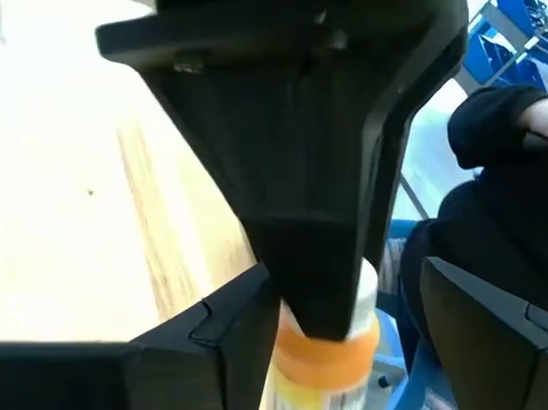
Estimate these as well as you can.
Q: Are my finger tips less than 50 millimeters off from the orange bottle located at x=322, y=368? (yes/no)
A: yes
